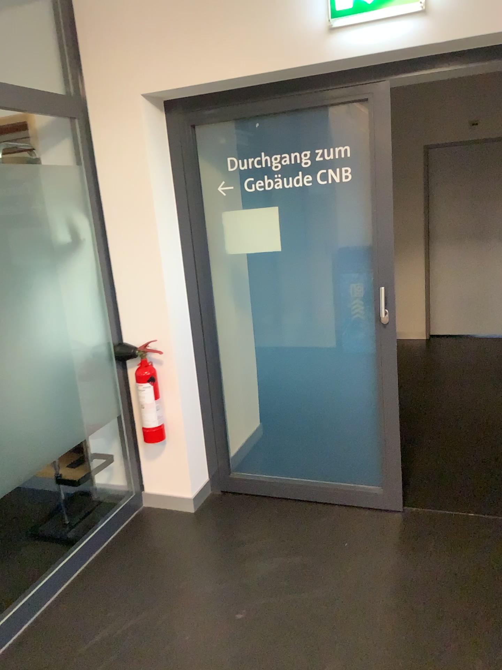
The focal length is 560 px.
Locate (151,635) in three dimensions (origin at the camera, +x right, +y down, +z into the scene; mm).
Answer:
(-368, 1153, 2094)

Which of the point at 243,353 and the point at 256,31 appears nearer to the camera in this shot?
the point at 256,31

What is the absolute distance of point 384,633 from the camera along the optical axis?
2006 mm

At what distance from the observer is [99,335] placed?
2820 mm

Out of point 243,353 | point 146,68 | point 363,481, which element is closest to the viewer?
point 146,68

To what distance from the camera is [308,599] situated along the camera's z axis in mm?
2209

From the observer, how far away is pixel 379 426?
8.91 feet

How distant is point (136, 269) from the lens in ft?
8.87

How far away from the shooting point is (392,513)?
2.77 metres

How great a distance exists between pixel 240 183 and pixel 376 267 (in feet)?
2.49

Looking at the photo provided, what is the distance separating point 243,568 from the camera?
2.44m

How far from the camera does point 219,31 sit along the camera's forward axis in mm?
2295

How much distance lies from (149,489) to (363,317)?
57.4 inches

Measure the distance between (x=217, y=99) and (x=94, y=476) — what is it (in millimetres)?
2093

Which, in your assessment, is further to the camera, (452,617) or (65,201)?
(65,201)

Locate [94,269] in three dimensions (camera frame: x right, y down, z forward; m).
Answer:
(-0.76, -0.28, 2.74)

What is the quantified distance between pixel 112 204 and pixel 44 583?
1.70 meters

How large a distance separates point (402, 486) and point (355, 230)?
4.70ft

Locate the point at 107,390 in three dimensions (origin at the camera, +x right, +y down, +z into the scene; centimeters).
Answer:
(-75, 33, 294)

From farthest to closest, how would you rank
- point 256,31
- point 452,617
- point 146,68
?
1. point 146,68
2. point 256,31
3. point 452,617

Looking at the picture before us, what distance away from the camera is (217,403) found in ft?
9.80

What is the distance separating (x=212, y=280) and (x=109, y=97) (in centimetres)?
121

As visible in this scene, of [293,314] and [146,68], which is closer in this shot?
[146,68]
